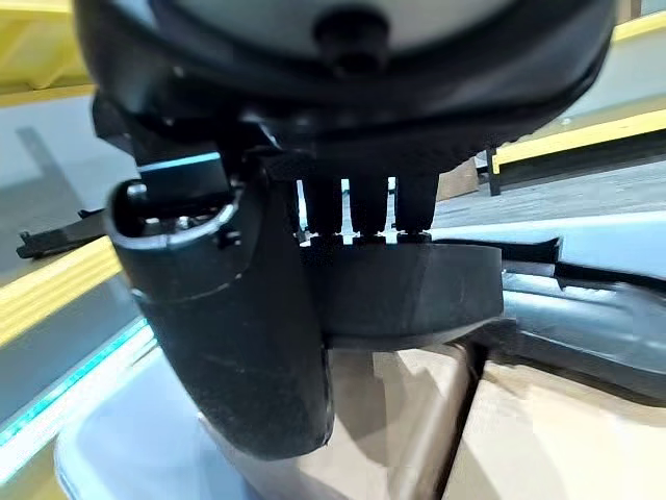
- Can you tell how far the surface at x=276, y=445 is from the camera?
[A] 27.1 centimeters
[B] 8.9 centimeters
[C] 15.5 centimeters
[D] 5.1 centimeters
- [B]
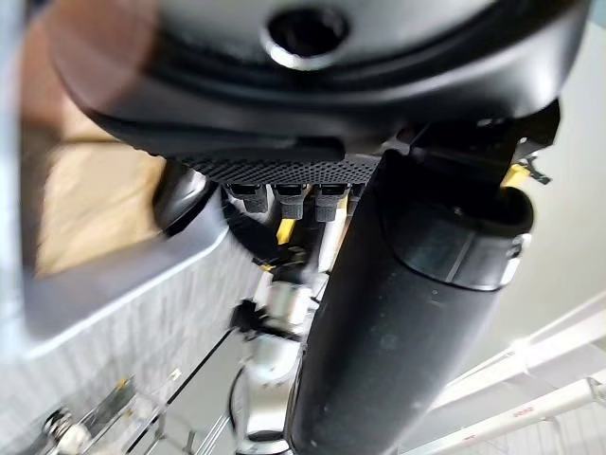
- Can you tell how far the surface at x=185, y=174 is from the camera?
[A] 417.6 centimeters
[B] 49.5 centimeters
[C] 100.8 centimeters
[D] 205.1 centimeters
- [B]
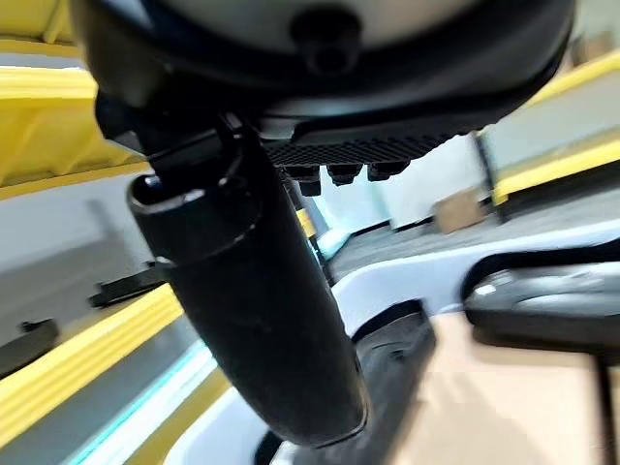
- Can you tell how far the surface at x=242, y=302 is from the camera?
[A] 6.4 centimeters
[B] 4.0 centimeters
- [A]
